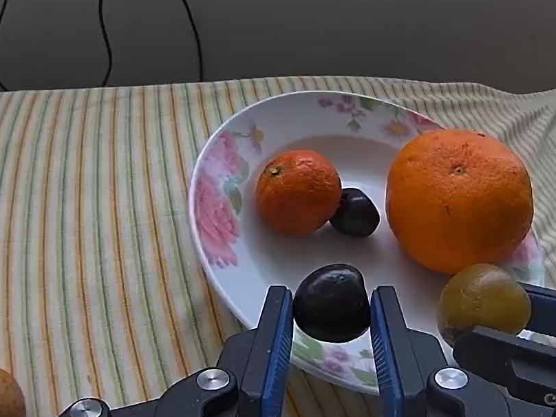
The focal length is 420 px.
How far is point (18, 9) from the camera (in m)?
0.289
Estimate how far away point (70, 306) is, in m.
0.149
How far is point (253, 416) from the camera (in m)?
0.072
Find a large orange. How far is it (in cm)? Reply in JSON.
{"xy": [460, 206], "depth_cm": 17.4}
